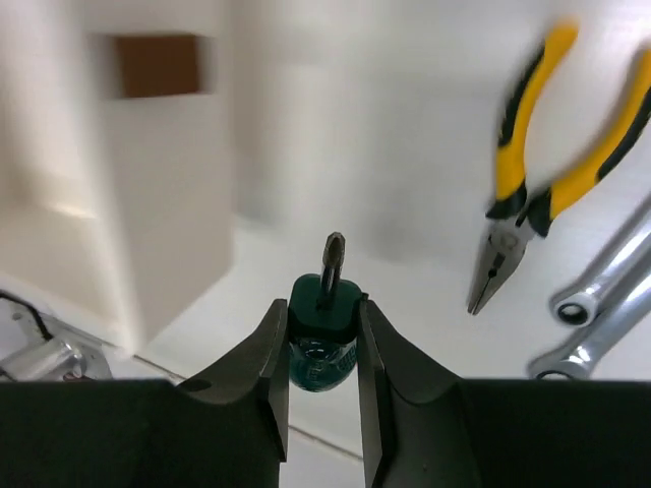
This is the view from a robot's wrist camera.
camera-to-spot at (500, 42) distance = 19.4 centimetres
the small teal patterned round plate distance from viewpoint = Not visible
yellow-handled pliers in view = Yes
